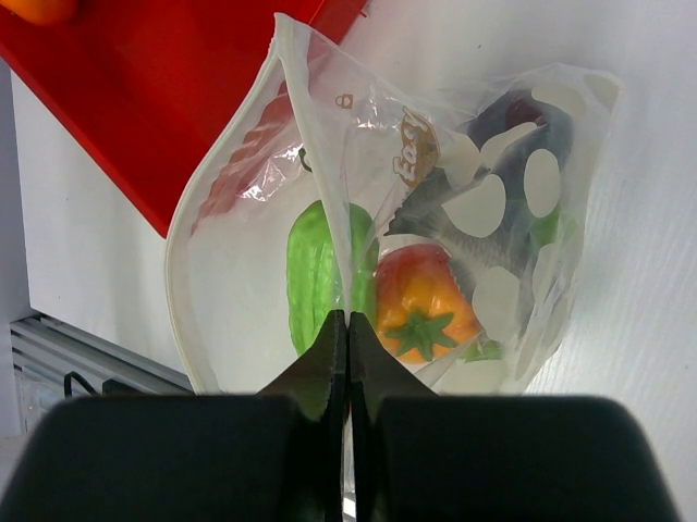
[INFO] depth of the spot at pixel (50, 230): 54.9 centimetres
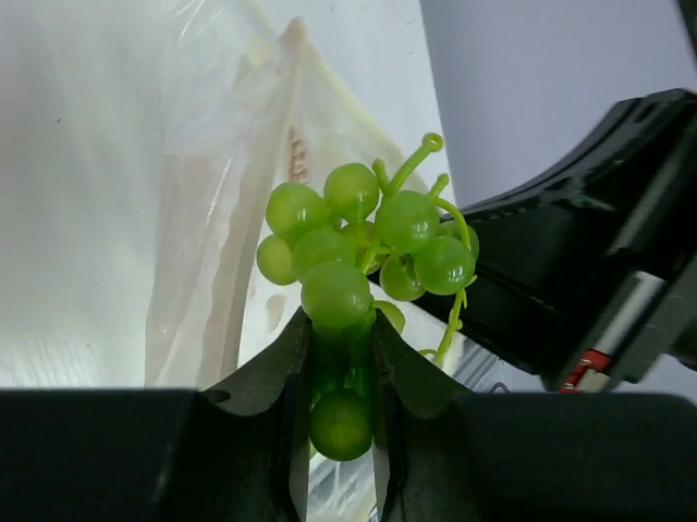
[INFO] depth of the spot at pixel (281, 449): 7.8 centimetres
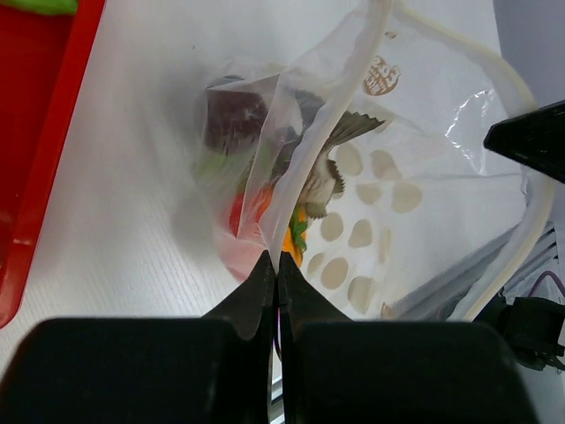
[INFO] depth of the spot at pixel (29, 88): 27.4 centimetres
